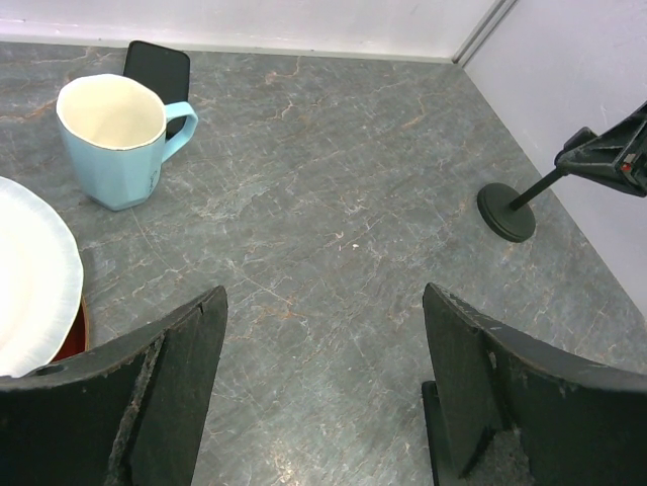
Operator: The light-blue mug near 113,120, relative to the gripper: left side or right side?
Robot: Left
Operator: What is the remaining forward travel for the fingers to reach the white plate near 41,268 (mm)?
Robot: Roughly 96 mm
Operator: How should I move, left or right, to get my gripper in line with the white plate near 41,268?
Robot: Left
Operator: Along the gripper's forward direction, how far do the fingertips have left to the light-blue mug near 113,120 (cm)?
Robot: Roughly 24.1 cm
